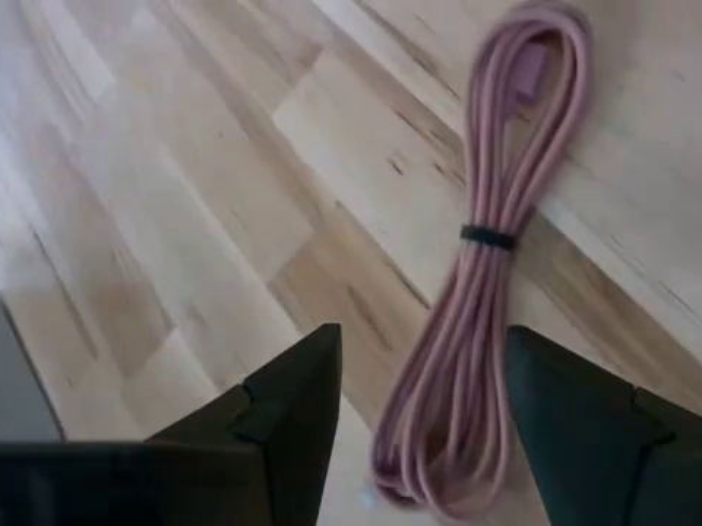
Operator: How much distance separates the camera from the surface at [280, 189], in cm?
Robot: Approximately 18.6 cm.
Operator: How far do you reckon the surface at [151, 333] is from the surface at [695, 342], in cm?
Robot: Approximately 20.2 cm.
Operator: farther from camera: the surface at [660, 329] or the surface at [98, 380]?
Robot: The surface at [98, 380].
